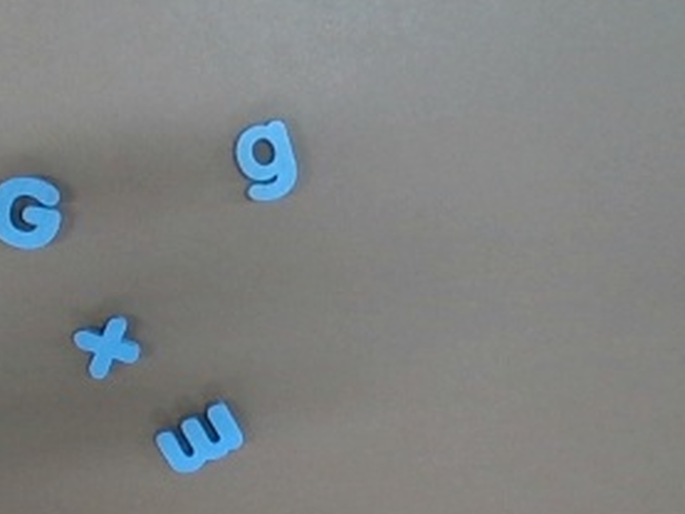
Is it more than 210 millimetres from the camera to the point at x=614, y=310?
yes
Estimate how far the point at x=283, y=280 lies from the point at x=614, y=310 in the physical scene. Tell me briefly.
Around 155 millimetres, point to point.
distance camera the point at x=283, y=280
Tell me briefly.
Estimated at 435 millimetres.
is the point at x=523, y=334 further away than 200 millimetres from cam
yes
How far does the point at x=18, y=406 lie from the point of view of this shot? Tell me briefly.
Roughly 427 millimetres.
